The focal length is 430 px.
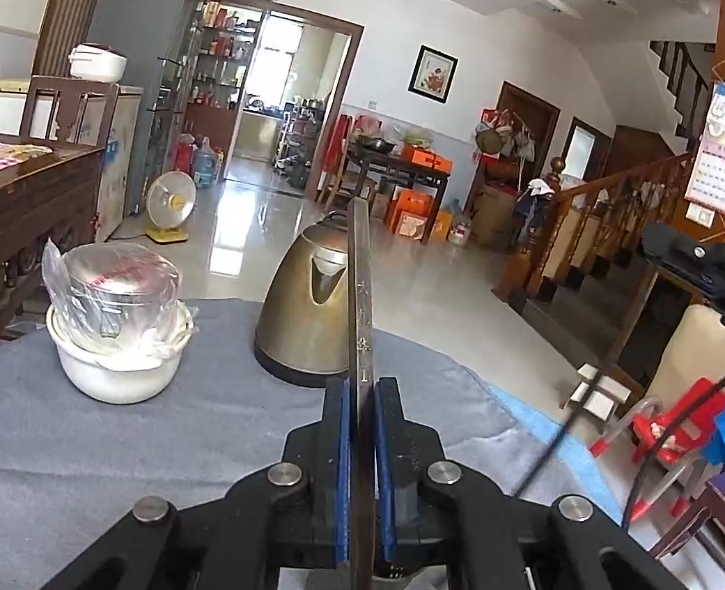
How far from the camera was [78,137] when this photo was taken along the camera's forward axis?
47.34 inches

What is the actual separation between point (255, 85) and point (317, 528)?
16.191 ft

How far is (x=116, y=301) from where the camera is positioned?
378 millimetres

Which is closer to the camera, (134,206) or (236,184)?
(134,206)

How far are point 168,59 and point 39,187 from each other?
2.40 meters

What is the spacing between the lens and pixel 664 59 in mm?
3457

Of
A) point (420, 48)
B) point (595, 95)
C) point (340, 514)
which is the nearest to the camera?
point (340, 514)

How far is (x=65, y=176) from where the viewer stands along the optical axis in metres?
0.59

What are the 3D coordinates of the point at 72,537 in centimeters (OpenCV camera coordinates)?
(-24.6, 21.1, 25.9)

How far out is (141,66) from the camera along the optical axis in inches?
84.78

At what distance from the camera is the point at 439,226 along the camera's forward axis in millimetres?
4586

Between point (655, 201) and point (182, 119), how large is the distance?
4492 millimetres

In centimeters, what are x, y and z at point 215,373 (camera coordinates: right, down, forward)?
(-19.8, 10.7, 54.7)

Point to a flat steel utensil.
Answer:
(359, 290)

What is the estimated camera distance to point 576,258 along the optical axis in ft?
10.47

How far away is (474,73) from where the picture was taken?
14.368 feet

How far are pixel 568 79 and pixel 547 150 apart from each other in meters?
1.03

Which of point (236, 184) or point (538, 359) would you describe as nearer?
point (538, 359)
